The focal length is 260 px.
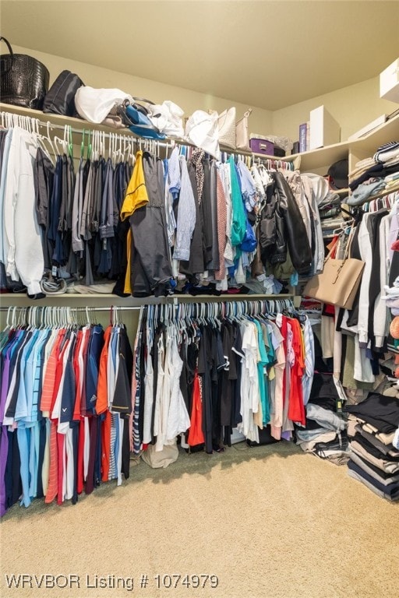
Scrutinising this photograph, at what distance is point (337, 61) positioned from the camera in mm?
2059

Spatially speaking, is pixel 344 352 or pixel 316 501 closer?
pixel 316 501

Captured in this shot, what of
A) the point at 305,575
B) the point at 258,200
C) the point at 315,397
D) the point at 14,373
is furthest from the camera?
the point at 315,397

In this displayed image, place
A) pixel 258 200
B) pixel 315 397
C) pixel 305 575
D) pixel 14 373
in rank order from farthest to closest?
1. pixel 315 397
2. pixel 258 200
3. pixel 14 373
4. pixel 305 575

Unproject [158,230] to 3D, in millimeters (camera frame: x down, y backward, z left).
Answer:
(-379, -1436, 228)

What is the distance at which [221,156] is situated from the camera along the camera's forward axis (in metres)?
1.84

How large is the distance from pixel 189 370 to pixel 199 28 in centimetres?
236

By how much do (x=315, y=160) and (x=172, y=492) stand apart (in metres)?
2.77

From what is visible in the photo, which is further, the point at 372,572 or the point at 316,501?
the point at 316,501

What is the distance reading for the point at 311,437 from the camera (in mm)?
2016

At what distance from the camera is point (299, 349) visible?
6.38 feet

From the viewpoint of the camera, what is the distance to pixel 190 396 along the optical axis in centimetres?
178

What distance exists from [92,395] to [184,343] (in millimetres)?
639

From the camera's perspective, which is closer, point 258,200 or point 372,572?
point 372,572

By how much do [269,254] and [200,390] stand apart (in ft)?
3.45

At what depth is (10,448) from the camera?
4.75 feet

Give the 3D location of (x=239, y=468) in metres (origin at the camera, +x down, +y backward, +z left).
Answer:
(1.20, -1.83, -0.29)

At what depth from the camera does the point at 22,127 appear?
1546 millimetres

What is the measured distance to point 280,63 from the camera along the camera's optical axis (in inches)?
82.3

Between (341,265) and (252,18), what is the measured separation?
1.76 metres

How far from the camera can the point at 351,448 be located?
177 centimetres

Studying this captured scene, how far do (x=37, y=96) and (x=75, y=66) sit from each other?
0.78 meters

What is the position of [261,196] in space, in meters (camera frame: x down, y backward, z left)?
(-0.69, -1.75, -0.42)
